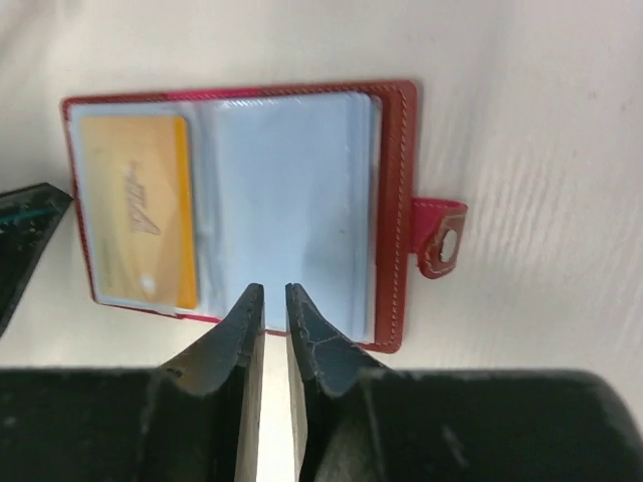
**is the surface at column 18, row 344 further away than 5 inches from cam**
yes

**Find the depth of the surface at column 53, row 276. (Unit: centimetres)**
22.6

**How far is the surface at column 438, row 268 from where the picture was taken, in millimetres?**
168

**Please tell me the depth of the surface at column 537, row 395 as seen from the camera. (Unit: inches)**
1.4

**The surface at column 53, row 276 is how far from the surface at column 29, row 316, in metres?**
0.039

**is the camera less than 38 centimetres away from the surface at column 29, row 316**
yes

